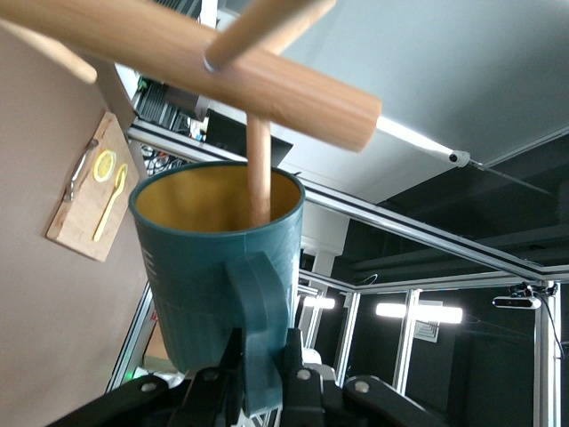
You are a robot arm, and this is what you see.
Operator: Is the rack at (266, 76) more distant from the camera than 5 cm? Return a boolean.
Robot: True
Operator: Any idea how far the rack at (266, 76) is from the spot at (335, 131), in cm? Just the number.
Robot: 3.3
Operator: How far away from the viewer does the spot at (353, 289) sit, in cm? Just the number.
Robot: 202.5
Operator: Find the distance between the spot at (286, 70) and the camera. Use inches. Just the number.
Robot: 4.8
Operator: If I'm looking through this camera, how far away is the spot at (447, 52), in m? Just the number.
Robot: 2.531
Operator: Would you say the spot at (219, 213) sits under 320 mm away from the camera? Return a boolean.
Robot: True
